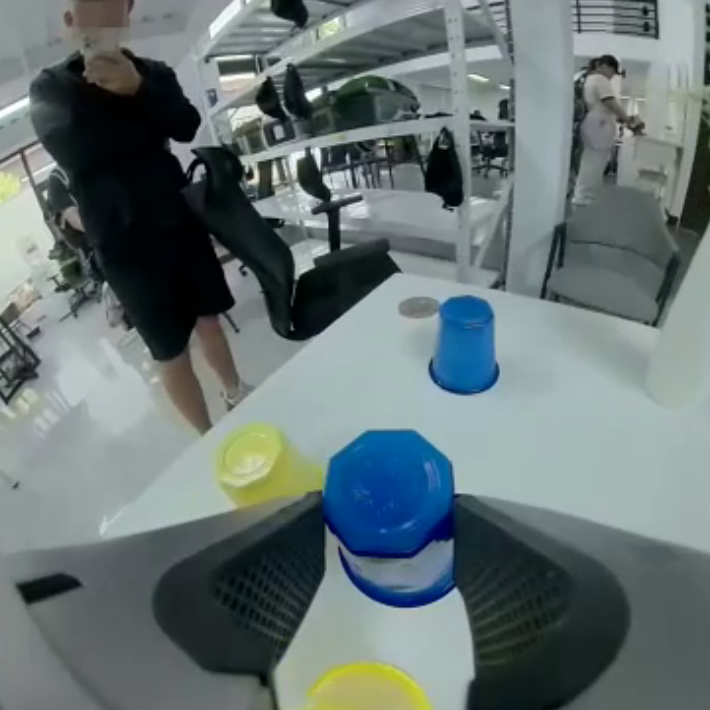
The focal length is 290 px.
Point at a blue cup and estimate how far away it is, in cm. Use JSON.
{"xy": [461, 366], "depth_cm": 26.6}
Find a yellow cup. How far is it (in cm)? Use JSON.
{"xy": [256, 461], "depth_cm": 15.9}
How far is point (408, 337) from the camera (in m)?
0.359
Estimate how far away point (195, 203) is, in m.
0.740
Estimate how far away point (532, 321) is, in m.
0.356
